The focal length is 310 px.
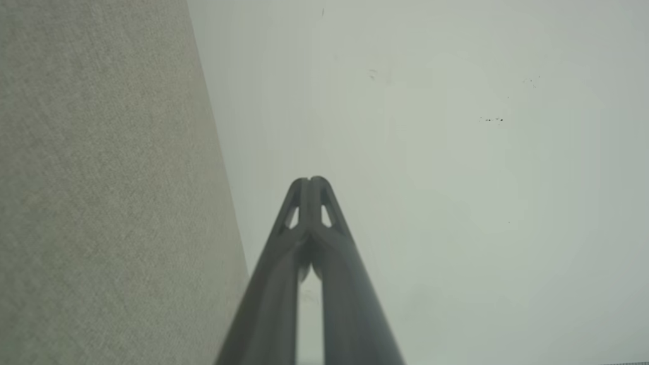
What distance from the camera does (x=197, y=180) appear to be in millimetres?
304

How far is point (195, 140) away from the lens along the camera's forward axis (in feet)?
0.98

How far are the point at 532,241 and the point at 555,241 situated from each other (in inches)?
1.92

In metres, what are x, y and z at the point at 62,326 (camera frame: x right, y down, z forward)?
(-0.138, 0.076, 0.158)

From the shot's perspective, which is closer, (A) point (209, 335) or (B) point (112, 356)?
(B) point (112, 356)

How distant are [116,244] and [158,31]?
0.533 ft

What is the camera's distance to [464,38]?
1.572 feet

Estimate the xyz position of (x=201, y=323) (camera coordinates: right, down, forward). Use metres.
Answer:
(-0.128, 0.145, 0.320)

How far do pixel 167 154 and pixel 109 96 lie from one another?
73 mm

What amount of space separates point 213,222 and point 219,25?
33.4 cm

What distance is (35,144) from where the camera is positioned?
0.450 ft

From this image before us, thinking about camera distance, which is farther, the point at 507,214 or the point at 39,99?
the point at 507,214

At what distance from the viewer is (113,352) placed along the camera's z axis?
197mm

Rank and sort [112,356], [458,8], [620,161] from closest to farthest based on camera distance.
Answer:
1. [112,356]
2. [458,8]
3. [620,161]

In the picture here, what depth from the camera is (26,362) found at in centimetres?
13.9

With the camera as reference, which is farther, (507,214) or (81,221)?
(507,214)

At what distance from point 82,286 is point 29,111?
0.10 meters

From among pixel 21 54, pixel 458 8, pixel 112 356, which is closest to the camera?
pixel 21 54

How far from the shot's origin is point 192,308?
0.989 feet

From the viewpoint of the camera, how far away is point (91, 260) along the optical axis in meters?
0.17

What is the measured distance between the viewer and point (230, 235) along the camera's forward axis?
41.2cm

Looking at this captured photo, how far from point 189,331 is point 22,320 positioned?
0.18 metres

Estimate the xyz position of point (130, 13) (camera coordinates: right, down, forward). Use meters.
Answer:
(-0.132, -0.115, 0.197)
